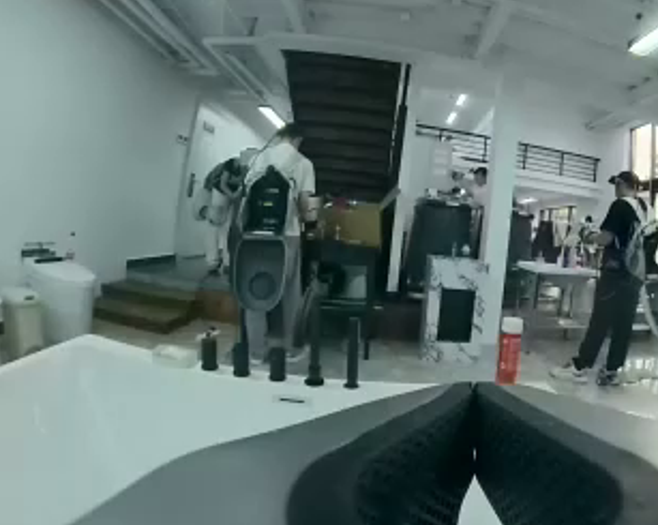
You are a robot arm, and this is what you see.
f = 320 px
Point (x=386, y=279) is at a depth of 3.639 metres.
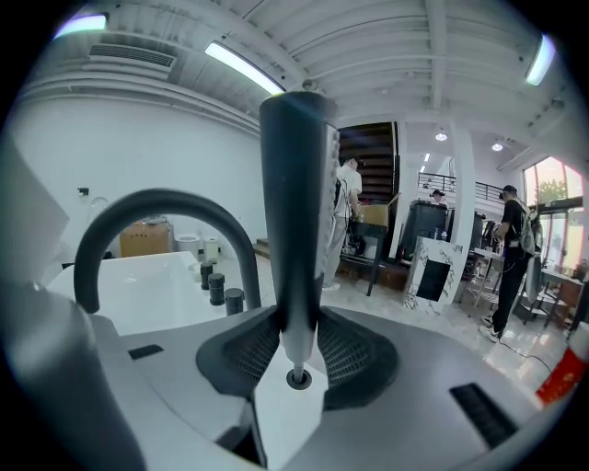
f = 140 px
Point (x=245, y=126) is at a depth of 2.653 metres.
